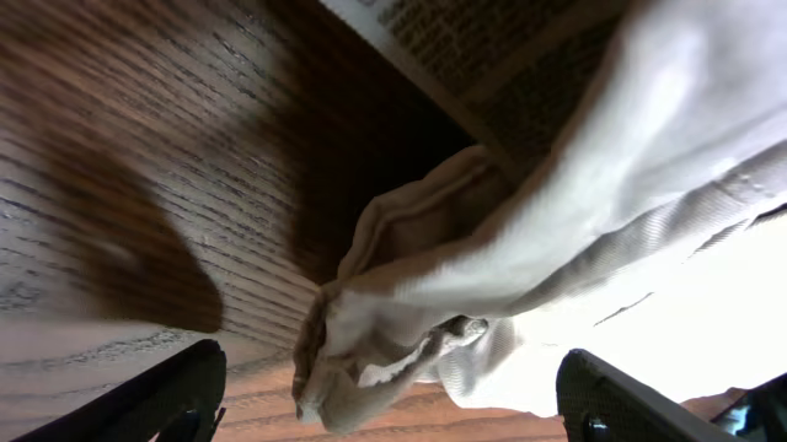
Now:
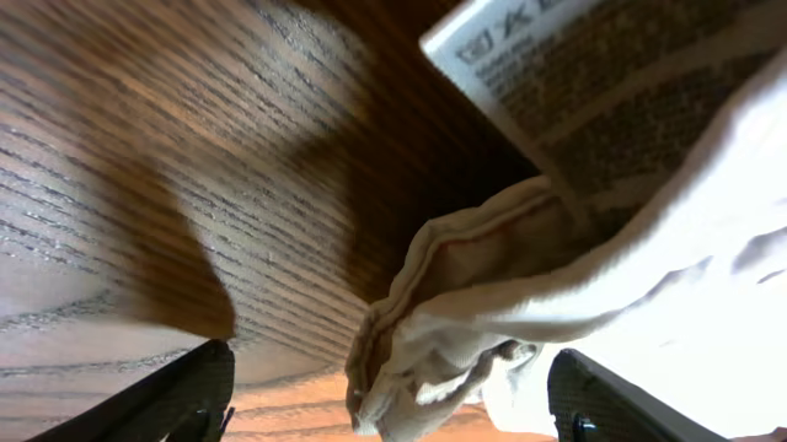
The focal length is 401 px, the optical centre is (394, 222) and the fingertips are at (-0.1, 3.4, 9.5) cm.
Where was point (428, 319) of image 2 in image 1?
[355, 297]
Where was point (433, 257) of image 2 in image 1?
[380, 236]
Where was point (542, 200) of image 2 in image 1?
[484, 169]
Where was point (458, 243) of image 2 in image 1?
[403, 220]
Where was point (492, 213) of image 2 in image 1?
[435, 185]
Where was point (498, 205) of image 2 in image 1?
[440, 177]
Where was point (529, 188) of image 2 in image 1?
[469, 158]
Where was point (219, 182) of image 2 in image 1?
[140, 160]
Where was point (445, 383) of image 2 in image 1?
[394, 364]
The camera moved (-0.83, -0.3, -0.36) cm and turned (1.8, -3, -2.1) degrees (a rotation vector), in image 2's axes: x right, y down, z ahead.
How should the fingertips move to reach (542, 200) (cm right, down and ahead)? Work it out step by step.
In image 1: (484, 169)
Lens distortion: small
Corrected for the turn = (484, 169) rotated by (-1.8, 3, 2.1) degrees = (508, 185)
Shift in x = 508 − 542 = -34 px
Pixels from centre = 508 − 394 = 114 px
Depth = (focal length × move right − pixels from centre × move ahead) ÷ shift = (401 × (-0.83) − 114 × (-0.36)) ÷ (-34) = (-332.83 − (-41.04)) ÷ (-34) = -291.79 ÷ (-34) = 8.6 cm
Right of the camera = (x − centre x) × depth ÷ focal length = (542 − 394) × 8.6 ÷ 401 = 3.2 cm
Down from the camera = (y − centre y) × depth ÷ focal length = (200 − 222) × 8.6 ÷ 401 = -0.5 cm
Offset = (right, down, depth) − fingertips = (3.2, -0.5, 8.6) − (-0.1, 3.4, 9.5) = (3.3, -3.9, -0.9) cm
Between the fingers? no
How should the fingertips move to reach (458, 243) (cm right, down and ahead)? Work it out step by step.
In image 1: (403, 220)
Lens distortion: small
Corrected for the turn = (403, 220) rotated by (-1.8, 3, 2.1) degrees = (424, 233)
Shift in x = 424 − 458 = -34 px
Pixels from centre = 424 − 394 = 30 px
Depth = (focal length × move right − pixels from centre × move ahead) ÷ shift = (401 × (-0.83) − 30 × (-0.36)) ÷ (-34) = (-332.83 − (-10.8)) ÷ (-34) = -322.03 ÷ (-34) = 9.5 cm
Right of the camera = (x − centre x) × depth ÷ focal length = (458 − 394) × 9.5 ÷ 401 = 1.5 cm
Down from the camera = (y − centre y) × depth ÷ focal length = (243 − 222) × 9.5 ÷ 401 = 0.5 cm
Offset = (right, down, depth) − fingertips = (1.5, 0.5, 9.5) − (-0.1, 3.4, 9.5) = (1.6, -2.9, 0.0) cm
Between the fingers? no
